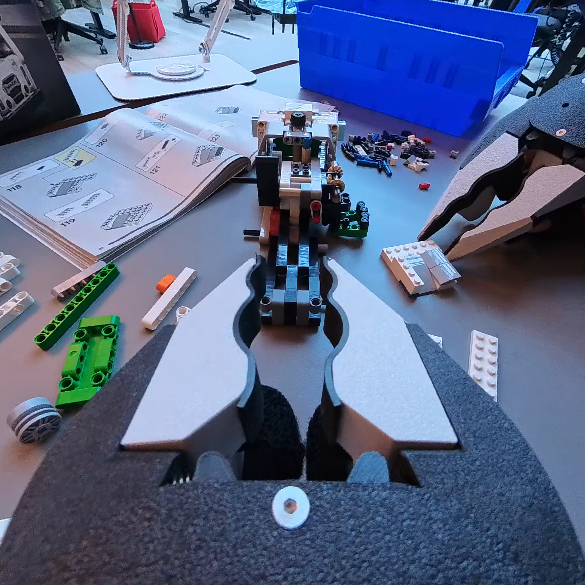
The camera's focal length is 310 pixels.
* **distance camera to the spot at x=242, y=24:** 380.0 cm
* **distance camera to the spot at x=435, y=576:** 4.2 cm
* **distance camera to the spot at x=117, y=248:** 24.2 cm
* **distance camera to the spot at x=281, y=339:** 20.3 cm
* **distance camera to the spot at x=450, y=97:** 38.3 cm
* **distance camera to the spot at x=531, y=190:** 21.6 cm
